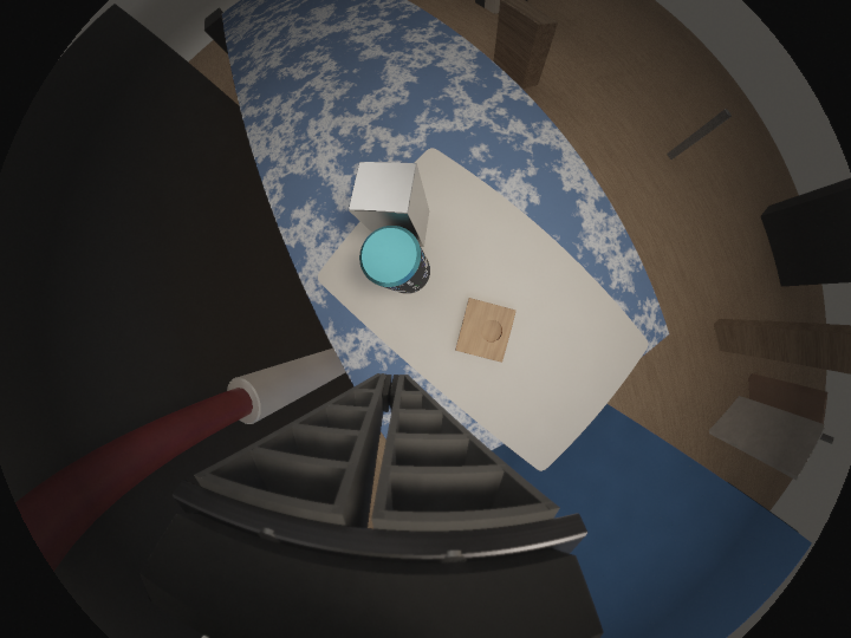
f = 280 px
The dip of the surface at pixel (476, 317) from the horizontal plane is 1 degree.
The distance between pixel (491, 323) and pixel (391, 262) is 17.9cm.
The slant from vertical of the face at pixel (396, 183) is 90 degrees.
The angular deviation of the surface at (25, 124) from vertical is 0 degrees.
